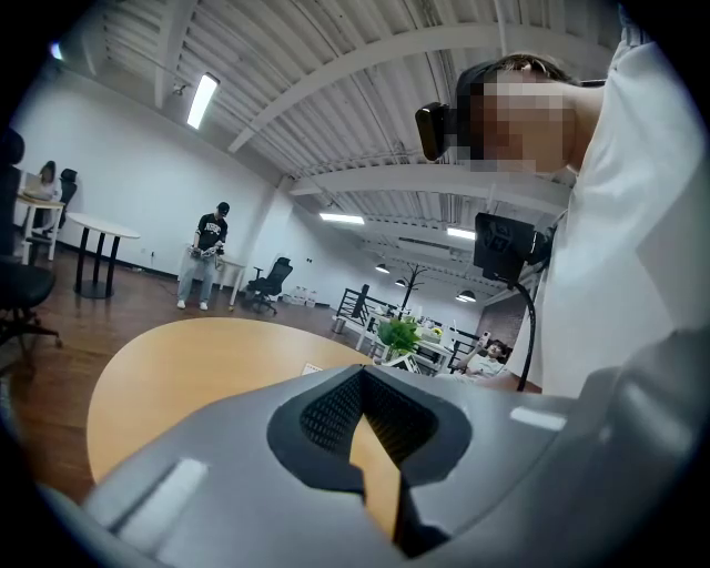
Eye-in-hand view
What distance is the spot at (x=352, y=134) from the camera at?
Its depth is about 1931 mm.
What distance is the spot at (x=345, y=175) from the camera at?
Its depth is about 2785 mm.
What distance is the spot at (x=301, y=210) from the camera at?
Its depth is about 4450 mm.
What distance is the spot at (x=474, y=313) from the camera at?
Its depth is about 4478 mm.
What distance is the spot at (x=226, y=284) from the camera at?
Its depth is about 3222 mm.
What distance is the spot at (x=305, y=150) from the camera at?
Its depth is about 2529 mm.
